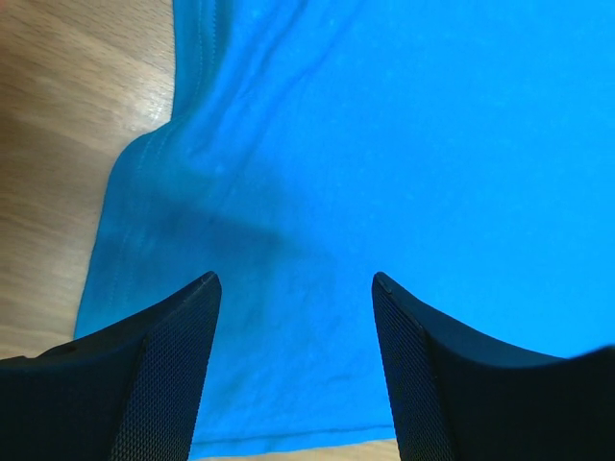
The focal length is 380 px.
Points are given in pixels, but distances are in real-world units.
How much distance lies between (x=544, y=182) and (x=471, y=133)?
66 millimetres

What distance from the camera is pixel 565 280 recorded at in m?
0.260

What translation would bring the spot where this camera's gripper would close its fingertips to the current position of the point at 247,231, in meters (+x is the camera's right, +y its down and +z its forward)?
(-0.025, -0.020, 0.039)

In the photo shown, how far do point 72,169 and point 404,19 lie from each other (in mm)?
175

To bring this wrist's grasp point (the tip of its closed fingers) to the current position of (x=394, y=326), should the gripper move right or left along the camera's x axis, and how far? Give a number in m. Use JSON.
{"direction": "right", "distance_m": 0.032}

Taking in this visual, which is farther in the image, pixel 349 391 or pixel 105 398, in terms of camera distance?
pixel 349 391

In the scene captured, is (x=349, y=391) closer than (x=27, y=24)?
No

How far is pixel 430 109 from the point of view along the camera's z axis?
0.206 metres

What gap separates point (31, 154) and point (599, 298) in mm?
359

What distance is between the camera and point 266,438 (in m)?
0.212

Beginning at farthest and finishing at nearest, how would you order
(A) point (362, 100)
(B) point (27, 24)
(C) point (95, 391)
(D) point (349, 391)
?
(D) point (349, 391), (A) point (362, 100), (B) point (27, 24), (C) point (95, 391)

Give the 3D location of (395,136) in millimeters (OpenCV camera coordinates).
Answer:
(46, -53, 203)

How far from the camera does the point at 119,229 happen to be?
16.9cm

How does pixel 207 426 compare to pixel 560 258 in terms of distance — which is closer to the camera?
pixel 207 426

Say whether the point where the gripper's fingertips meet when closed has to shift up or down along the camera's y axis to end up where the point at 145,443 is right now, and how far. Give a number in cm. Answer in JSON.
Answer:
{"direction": "down", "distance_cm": 2.8}

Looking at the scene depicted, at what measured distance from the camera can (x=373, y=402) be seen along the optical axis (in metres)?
0.230

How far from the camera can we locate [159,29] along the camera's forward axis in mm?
161

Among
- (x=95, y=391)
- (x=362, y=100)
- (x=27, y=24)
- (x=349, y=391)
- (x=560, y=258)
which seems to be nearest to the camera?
(x=95, y=391)

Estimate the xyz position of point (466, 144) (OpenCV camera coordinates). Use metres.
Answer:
(0.091, -0.053, 0.217)

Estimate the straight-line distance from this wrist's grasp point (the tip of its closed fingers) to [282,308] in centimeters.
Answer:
5.6

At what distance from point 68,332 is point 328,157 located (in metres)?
0.149

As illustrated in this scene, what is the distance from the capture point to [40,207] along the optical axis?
159mm

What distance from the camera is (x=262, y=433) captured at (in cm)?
21.1

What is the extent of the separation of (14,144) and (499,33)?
9.77 inches

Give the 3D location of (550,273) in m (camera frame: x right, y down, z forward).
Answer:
(0.164, 0.026, 0.255)

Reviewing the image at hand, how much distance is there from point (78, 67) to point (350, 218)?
0.464 feet

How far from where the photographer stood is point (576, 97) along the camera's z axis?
0.772 feet
